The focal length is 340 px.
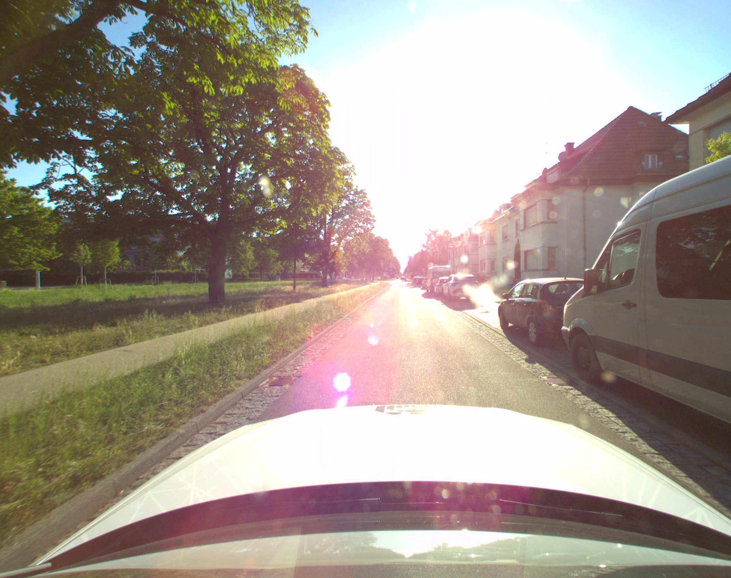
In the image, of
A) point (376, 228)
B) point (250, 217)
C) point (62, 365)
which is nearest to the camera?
point (62, 365)

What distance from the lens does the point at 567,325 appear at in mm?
5165

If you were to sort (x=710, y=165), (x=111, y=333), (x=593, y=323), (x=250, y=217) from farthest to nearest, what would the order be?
(x=250, y=217)
(x=111, y=333)
(x=593, y=323)
(x=710, y=165)

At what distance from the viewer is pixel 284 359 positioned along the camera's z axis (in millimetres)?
6501

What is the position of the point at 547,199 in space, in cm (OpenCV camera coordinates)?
(1195, -575, 2072)

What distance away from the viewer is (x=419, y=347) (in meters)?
7.22

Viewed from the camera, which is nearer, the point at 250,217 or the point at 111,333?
the point at 111,333

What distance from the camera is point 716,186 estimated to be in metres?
2.59

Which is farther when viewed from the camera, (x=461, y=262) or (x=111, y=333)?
(x=461, y=262)

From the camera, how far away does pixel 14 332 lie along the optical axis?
24.4 feet

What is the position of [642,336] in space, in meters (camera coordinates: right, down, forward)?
(3.07, 0.52, 3.45)

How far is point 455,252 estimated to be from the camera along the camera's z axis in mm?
58515

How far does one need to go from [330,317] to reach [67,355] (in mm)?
6345

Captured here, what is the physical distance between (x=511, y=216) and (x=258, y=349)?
28.7 meters

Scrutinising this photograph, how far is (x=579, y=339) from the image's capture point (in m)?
4.84

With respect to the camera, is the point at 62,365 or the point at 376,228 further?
the point at 376,228

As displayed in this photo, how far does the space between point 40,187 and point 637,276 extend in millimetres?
15165

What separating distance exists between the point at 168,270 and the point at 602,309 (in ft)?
221

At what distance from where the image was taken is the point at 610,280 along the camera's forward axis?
4.17 m

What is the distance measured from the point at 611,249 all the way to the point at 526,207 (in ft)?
72.0

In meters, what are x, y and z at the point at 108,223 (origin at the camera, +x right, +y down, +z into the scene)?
(-8.58, -2.22, 12.27)

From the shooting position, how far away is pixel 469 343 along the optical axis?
768 cm

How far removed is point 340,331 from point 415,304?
30.2 ft
